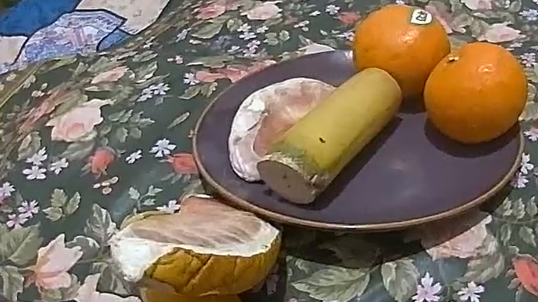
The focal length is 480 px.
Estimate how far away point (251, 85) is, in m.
0.329
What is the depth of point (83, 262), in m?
0.242
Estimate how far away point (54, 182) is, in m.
0.289
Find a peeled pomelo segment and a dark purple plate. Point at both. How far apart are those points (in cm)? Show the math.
Peeled pomelo segment: pixel (207, 248), depth ≈ 16.7 cm
Dark purple plate: pixel (410, 178), depth ≈ 25.2 cm
Offset across the image ≈ 10.0 cm
Depth offset = 25.2 - 16.7 = 8.5 cm
Distance = √(offset across the image² + depth offset²) = √(10.0² + 8.5²) = 13.1 cm
